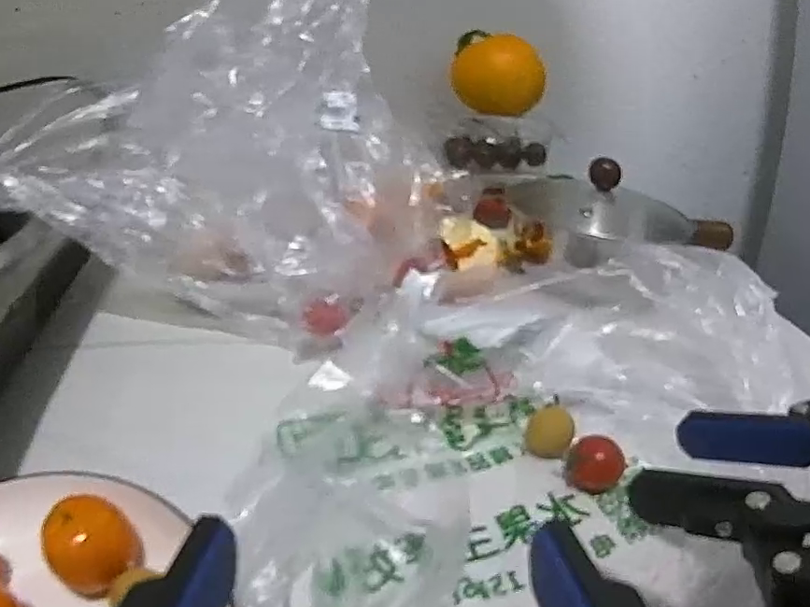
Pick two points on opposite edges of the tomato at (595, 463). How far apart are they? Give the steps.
Actual size ≈ 2.9 cm
Edge pixels: (586, 492), (605, 436)
Apparent size = sqrt((605 - 586)^2 + (492 - 436)^2) = 59 px
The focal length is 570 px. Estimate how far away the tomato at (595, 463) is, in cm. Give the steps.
Depth = focal length * actual size / apparent size = 570 * 2.9 / 59 = 28.0 cm
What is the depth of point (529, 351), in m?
0.310
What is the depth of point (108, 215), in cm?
36.5
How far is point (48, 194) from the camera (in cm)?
34.7
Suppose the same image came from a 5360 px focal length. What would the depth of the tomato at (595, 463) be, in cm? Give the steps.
Depth = focal length * actual size / apparent size = 5360 * 2.9 / 59 = 263.5 cm
